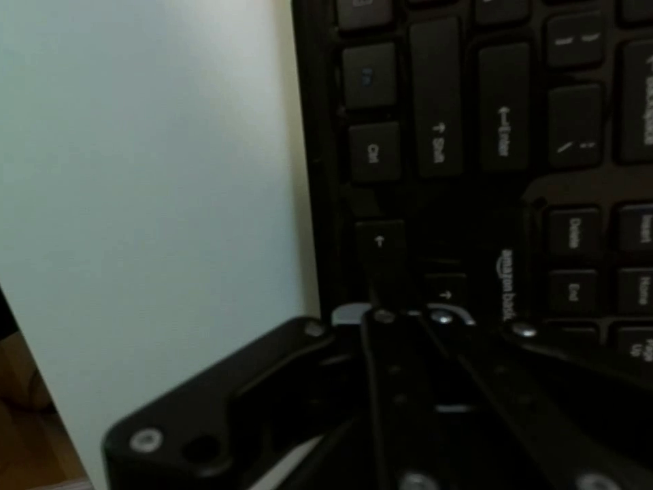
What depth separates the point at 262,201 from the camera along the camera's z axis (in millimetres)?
188

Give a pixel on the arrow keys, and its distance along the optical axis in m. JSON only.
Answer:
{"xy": [381, 241], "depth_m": 0.168}

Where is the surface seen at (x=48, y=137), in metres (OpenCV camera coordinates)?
(-0.111, -0.043, 0.191)

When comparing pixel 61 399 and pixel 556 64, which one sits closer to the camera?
pixel 556 64

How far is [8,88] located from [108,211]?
6.1 centimetres

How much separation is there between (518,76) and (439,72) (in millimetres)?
22

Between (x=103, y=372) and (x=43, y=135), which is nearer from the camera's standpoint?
(x=43, y=135)

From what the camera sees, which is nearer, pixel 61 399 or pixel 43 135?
pixel 43 135

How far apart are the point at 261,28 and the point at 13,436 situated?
4.380ft

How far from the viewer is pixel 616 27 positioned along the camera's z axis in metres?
0.144

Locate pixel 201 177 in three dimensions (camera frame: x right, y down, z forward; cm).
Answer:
(-4.8, -2.6, 18.9)

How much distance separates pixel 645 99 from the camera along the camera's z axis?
0.146 m

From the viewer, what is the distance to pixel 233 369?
10.4cm

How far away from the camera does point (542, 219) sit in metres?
0.159

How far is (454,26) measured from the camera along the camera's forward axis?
15.0 cm

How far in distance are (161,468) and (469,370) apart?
6.0 cm

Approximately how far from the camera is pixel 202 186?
7.45 inches

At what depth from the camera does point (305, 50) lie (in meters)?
0.161
